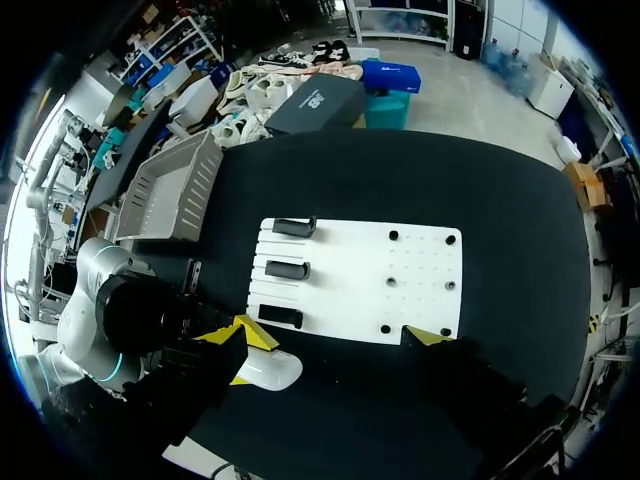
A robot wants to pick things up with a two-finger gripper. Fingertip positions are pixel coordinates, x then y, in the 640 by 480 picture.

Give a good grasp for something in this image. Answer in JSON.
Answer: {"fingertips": [[296, 244], [300, 216]]}

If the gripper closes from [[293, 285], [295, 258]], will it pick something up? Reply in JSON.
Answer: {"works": true}

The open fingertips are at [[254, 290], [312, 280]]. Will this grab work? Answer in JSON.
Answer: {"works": false, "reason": "finger_hits_object"}

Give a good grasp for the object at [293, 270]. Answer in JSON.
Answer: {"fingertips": [[290, 287], [294, 257]]}

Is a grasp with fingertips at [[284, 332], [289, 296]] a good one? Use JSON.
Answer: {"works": true}

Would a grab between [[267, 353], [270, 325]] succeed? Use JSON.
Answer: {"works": false, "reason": "misses"}

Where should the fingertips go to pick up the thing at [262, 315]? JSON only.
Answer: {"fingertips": [[283, 329], [288, 299]]}

